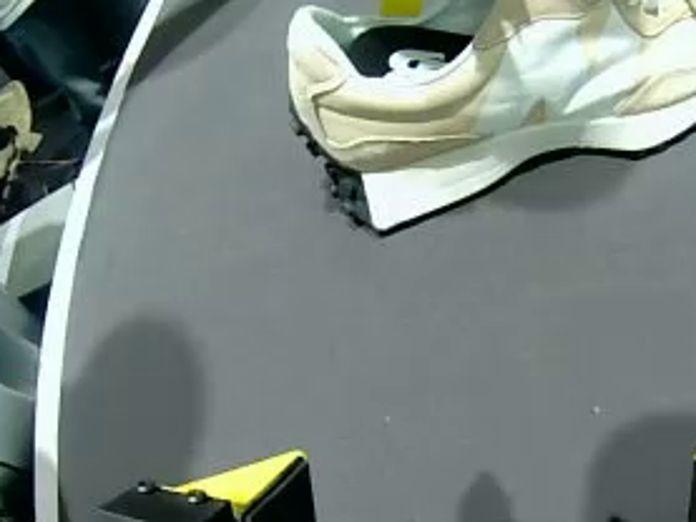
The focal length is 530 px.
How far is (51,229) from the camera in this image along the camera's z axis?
2.897 ft

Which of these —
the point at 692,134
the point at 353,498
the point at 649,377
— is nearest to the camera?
the point at 649,377

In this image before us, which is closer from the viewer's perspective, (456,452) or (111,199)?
(456,452)

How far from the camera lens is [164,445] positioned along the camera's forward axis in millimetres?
295

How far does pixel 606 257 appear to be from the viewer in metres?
0.245

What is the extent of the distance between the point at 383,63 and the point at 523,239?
118mm

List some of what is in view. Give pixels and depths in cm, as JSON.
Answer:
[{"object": "shoe", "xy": [541, 71], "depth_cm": 22.6}]

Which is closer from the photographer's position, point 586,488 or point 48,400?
point 586,488

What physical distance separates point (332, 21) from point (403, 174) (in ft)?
0.291

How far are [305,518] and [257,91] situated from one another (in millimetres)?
377

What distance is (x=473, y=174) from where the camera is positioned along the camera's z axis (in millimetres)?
277

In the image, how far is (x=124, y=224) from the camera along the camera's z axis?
40.9 cm

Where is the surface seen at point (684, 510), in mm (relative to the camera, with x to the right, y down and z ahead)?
(136, 109, 174)

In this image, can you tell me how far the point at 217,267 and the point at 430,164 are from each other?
0.512ft

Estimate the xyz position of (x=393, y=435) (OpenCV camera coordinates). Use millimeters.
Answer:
(19, 83, 245)

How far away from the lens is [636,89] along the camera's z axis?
0.771 ft

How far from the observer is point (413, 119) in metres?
0.241

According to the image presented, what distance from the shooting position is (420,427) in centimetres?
24.2
